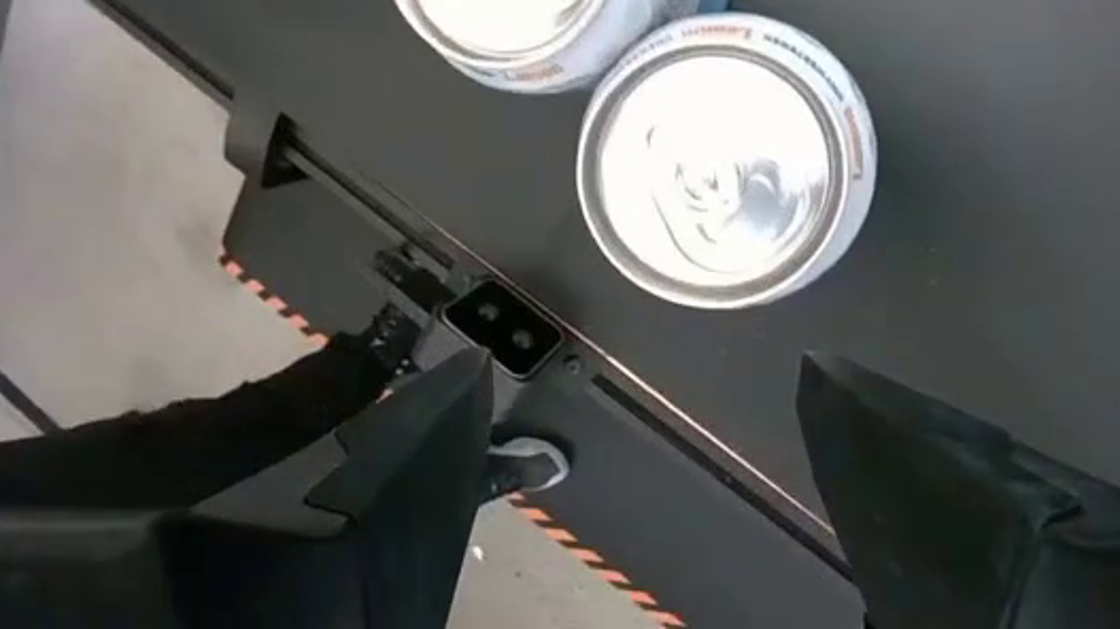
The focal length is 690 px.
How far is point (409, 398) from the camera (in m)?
0.084
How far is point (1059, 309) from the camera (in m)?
0.233
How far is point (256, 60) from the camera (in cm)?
32.0
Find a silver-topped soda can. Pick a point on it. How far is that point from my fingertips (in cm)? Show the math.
Where the fingertips would meet: at (646, 368), depth: about 10.9 cm
Silver-topped soda can: at (730, 147), depth: about 13.9 cm
Ahead = object depth - fingertip depth = 13.9 - 10.9 = 3.0 cm
Right of the fingertips: about 2.0 cm
Down from the fingertips: about -3.9 cm
Straight-line distance = sqrt(ahead^2 + right^2 + down^2) = sqrt(3.0^2 + 2.0^2 + (-3.9)^2) = 5.3 cm
